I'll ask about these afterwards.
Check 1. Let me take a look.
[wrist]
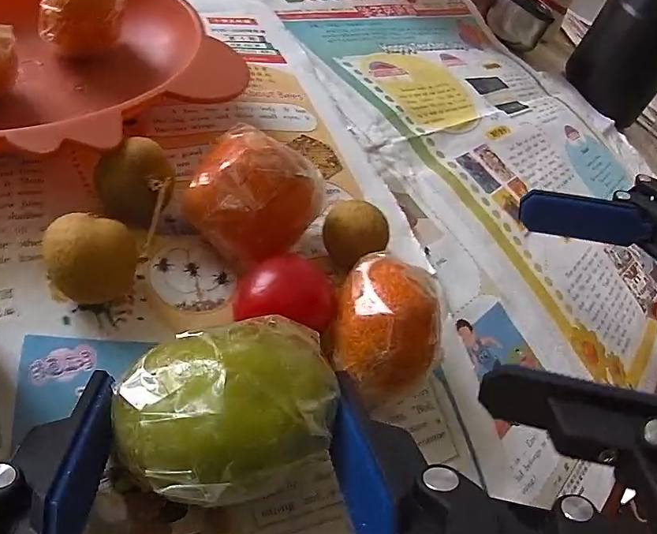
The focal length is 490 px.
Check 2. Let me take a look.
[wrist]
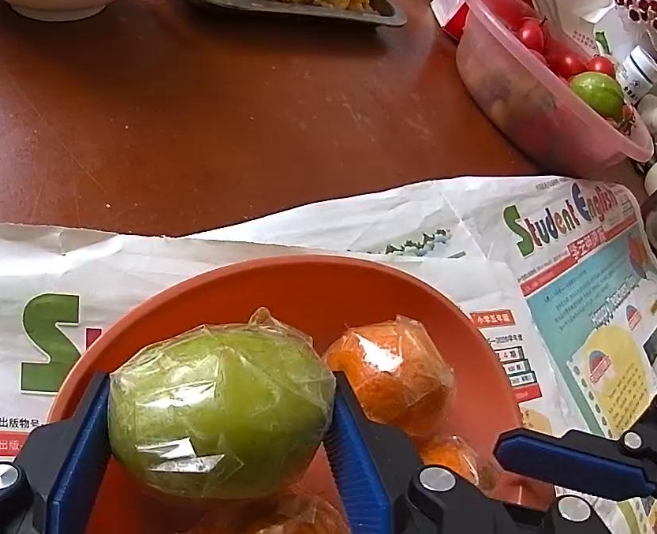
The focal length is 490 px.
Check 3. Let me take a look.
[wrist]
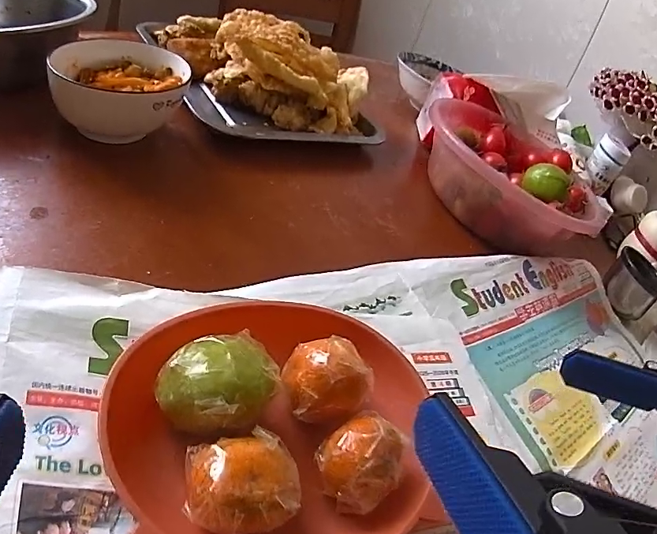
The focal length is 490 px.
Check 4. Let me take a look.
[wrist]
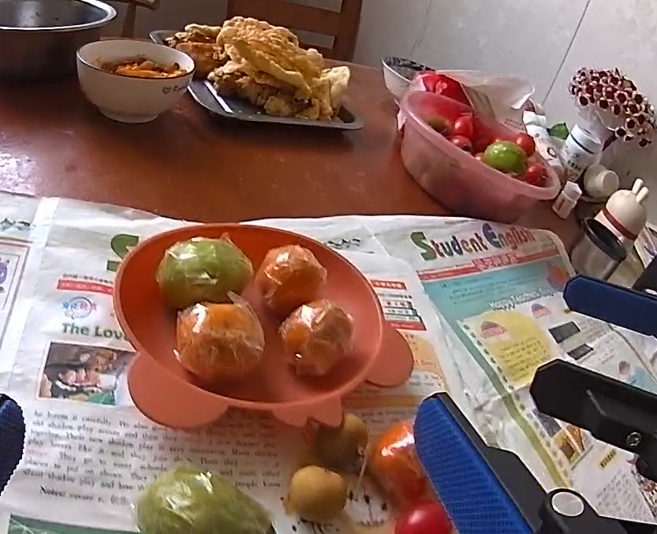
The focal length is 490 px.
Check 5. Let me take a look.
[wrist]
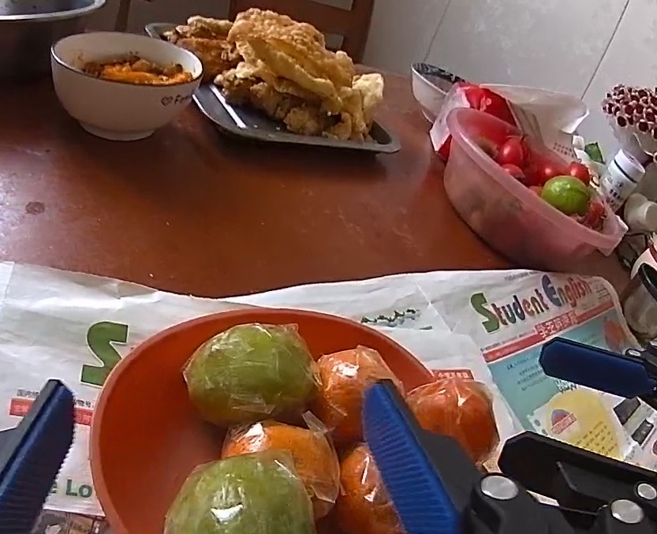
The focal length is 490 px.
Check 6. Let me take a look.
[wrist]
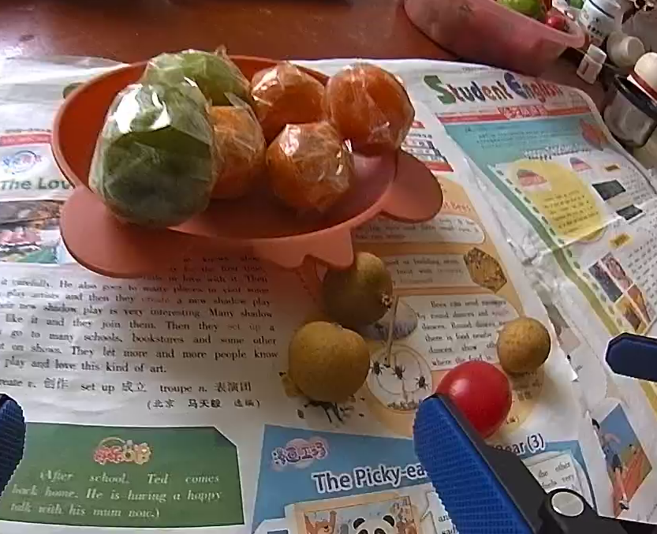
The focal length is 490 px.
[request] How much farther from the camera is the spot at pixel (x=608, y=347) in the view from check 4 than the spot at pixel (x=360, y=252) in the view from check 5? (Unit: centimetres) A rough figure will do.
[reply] 10 cm.
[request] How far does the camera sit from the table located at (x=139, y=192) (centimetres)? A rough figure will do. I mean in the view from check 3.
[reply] Approximately 31 cm.
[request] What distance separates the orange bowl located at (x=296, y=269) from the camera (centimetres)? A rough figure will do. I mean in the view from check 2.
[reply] Approximately 16 cm.
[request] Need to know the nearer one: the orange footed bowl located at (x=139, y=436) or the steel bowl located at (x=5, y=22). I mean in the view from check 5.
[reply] The orange footed bowl.
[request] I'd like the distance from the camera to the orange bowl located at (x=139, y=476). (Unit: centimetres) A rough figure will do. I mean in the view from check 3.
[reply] Approximately 16 cm.
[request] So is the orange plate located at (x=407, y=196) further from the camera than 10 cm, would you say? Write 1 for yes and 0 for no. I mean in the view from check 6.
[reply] 1
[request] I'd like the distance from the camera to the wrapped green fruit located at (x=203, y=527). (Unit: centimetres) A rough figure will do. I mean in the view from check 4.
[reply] Approximately 15 cm.
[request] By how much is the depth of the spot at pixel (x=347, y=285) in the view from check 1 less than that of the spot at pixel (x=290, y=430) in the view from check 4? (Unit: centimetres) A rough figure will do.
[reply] 10 cm.
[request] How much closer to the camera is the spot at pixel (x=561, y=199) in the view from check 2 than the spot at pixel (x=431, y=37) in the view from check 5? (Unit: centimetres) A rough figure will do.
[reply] 77 cm.
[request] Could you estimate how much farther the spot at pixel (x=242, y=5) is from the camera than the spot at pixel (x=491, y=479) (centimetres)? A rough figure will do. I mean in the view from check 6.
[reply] Approximately 29 cm.
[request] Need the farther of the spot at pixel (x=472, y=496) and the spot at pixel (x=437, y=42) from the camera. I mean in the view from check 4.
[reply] The spot at pixel (x=437, y=42).
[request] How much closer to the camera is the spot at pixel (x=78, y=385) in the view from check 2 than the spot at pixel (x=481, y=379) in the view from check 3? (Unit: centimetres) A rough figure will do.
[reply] 20 cm.
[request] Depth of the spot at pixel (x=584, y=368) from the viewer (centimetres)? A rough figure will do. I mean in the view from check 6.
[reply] Approximately 22 cm.
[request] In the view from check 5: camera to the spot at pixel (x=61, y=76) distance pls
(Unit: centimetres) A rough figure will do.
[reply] Approximately 27 cm.
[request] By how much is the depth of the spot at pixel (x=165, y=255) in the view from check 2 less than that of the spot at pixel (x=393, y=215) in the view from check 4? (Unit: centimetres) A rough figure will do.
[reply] 28 cm.
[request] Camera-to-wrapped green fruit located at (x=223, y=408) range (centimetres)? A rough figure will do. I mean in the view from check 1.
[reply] Approximately 9 cm.
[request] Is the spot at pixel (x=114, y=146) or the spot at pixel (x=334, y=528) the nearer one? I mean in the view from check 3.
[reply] The spot at pixel (x=334, y=528).
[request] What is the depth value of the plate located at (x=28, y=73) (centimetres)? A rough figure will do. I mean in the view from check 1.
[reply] Approximately 17 cm.
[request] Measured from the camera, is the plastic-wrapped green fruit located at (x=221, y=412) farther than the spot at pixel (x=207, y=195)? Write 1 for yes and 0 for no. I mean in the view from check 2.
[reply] 0
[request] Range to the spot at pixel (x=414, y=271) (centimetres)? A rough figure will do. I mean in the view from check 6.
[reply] Approximately 22 cm.
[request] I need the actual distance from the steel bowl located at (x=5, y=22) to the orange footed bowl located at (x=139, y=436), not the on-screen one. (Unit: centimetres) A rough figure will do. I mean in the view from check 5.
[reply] Approximately 32 cm.
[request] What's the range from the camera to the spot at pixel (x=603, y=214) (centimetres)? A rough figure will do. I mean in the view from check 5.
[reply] Approximately 44 cm.
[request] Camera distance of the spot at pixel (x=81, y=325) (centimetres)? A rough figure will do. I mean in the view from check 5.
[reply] Approximately 19 cm.
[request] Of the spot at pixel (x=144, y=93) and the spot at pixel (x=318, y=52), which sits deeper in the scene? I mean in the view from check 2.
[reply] The spot at pixel (x=318, y=52).
